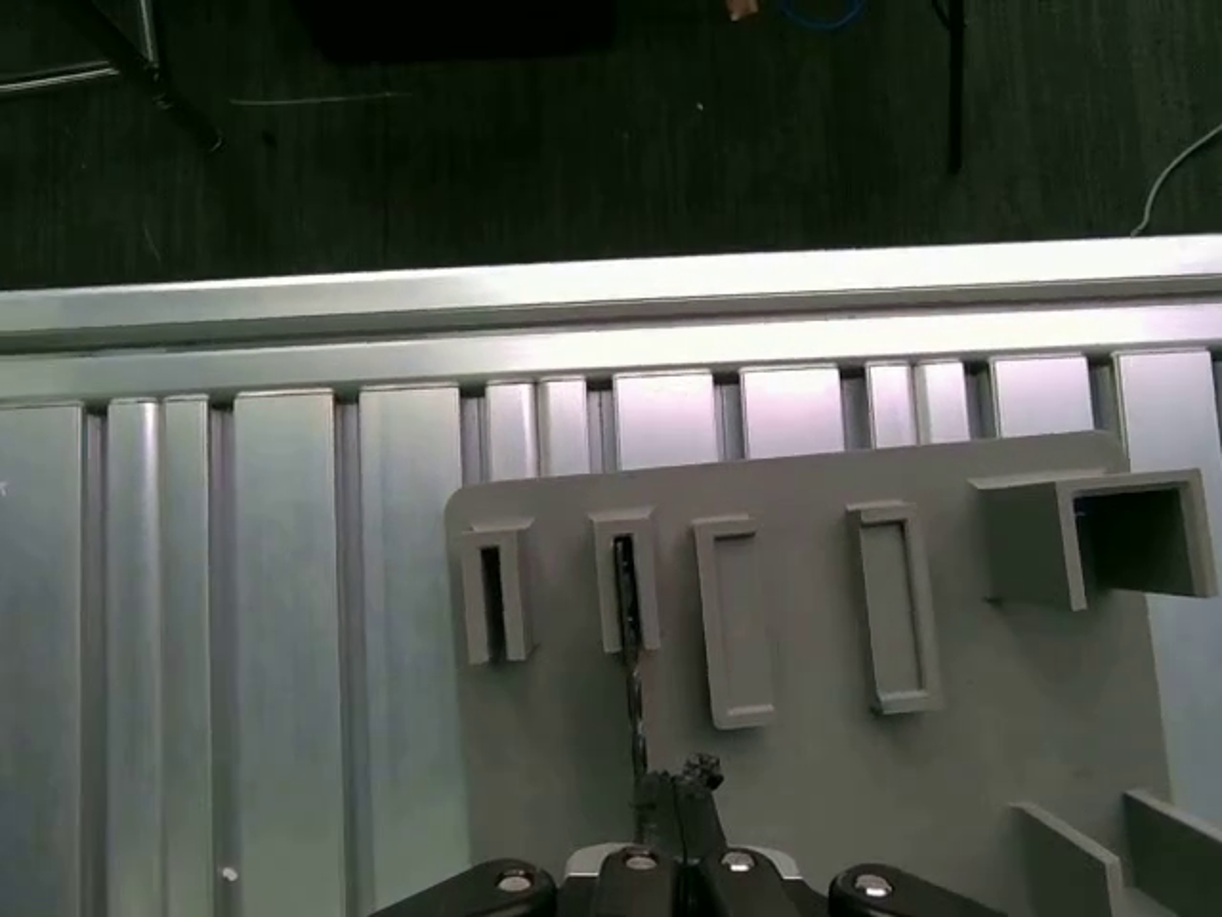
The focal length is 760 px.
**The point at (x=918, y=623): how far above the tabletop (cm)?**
1.8 centimetres

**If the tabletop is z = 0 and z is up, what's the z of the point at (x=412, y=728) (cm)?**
0.0 centimetres

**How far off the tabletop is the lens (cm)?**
23.2 centimetres

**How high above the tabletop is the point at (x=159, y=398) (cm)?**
0.0 centimetres

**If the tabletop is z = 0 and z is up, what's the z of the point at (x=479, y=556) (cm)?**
2.8 centimetres

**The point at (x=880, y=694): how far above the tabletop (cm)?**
1.7 centimetres

